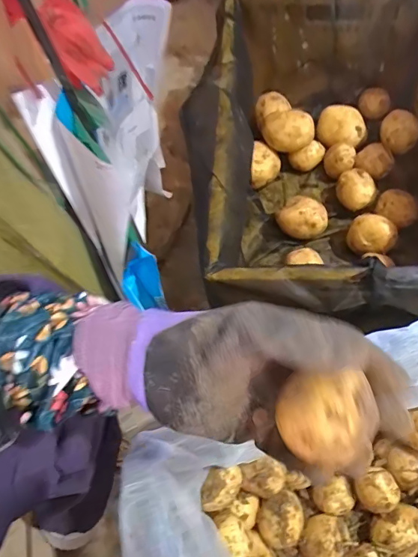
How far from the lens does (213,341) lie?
0.210m

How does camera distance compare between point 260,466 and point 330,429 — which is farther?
point 260,466

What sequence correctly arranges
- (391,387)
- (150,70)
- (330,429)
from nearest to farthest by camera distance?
(330,429) < (391,387) < (150,70)

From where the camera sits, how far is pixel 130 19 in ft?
2.065

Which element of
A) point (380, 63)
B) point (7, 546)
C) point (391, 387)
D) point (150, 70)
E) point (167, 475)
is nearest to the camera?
point (391, 387)

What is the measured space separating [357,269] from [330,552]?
365mm

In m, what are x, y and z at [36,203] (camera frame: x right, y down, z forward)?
(-0.159, -0.067, 0.425)

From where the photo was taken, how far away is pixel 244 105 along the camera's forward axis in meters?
0.967

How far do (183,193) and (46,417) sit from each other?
26.78 inches

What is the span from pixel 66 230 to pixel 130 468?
0.824ft

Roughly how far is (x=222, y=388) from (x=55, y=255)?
0.311m

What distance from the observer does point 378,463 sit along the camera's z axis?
1.705ft

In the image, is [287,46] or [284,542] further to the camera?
[287,46]

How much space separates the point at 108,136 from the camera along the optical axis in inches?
25.47

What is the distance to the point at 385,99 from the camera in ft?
2.902

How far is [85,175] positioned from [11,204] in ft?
0.253

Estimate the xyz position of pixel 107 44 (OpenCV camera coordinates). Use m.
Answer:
(-0.127, -0.300, 0.609)

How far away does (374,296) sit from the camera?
0.504 metres

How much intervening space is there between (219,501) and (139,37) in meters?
0.644

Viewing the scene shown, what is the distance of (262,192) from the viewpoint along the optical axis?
32.92 inches

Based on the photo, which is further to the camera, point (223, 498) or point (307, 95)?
point (307, 95)

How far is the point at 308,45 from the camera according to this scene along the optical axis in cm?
85.7

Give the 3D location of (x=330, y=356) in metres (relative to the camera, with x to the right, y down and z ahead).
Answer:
(0.060, 0.038, 0.195)
